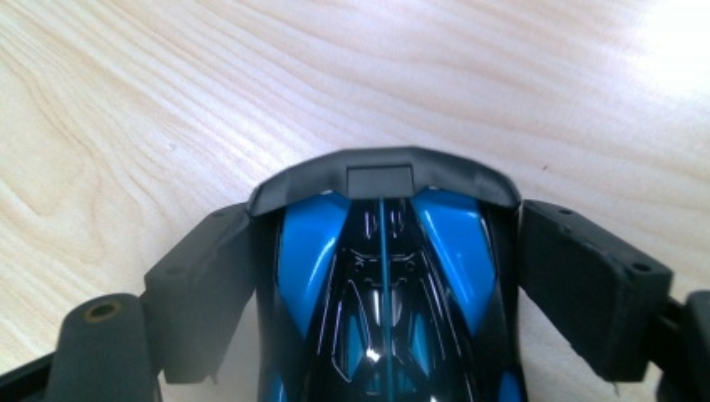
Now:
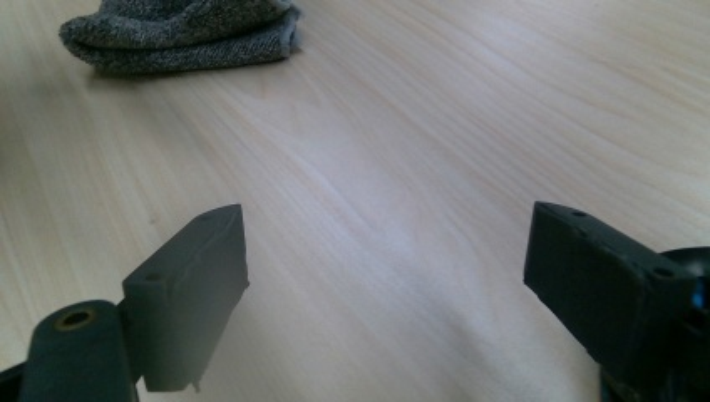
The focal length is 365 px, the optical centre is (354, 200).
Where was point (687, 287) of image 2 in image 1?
on the gripper
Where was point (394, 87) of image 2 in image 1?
[84, 28]
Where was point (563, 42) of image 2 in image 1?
out of view
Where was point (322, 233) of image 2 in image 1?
out of view
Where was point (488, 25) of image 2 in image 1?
out of view
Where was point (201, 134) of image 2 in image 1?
out of view
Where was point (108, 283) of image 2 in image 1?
out of view
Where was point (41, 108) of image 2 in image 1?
out of view
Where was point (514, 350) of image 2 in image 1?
hidden
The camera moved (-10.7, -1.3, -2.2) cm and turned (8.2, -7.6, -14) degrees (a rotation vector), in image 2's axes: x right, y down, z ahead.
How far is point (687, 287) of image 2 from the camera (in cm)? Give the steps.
In image 1: it moves with the camera, so can't triangulate
Estimated depth ~ 6.2 cm
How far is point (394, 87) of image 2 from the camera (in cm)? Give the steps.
In image 1: (84, 28)
Lens distortion: small
Without the rotation = (84, 28) rotated by (-8.2, 7.6, 14) degrees = (201, 52)
Disparity in x = 201 - 394 = -193 px
Pixels from centre = 201 - 354 = -153 px
Depth = (focal length * move right - pixels from centre * move ahead) / disparity = (365 * (-10.7) - (-153) * (-2.2)) / (-193) = (-3905.5 - 336.6) / (-193) = -4242.1 / (-193) = 22.0 cm
